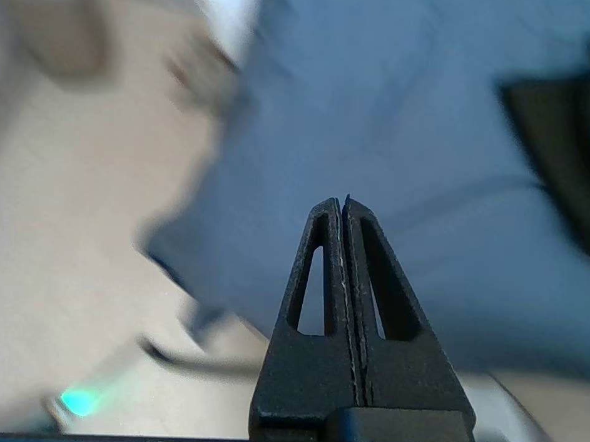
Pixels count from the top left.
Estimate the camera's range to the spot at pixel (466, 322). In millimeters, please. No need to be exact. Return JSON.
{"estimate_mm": 434}

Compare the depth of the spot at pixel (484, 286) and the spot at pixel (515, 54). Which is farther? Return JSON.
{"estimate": "spot at pixel (515, 54)"}

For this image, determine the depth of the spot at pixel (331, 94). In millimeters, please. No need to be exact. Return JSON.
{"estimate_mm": 496}

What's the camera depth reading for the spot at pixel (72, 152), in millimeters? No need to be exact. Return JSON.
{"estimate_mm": 1039}

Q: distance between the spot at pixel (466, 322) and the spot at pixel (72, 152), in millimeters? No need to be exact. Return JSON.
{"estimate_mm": 1002}

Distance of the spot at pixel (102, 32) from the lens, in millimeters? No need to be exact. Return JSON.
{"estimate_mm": 1041}

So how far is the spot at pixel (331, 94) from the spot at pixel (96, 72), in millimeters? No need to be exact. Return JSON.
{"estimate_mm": 882}

